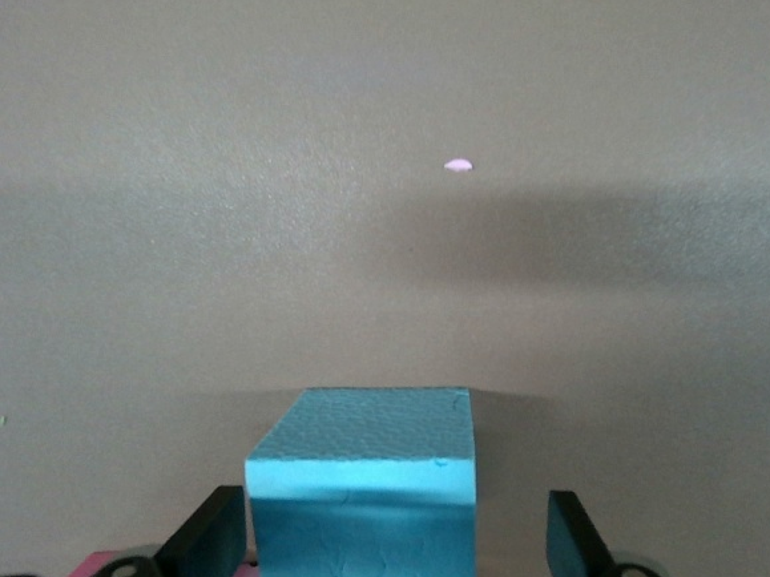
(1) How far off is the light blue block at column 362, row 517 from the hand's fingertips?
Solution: The gap from the gripper tips to the light blue block at column 362, row 517 is around 3.5 centimeters.
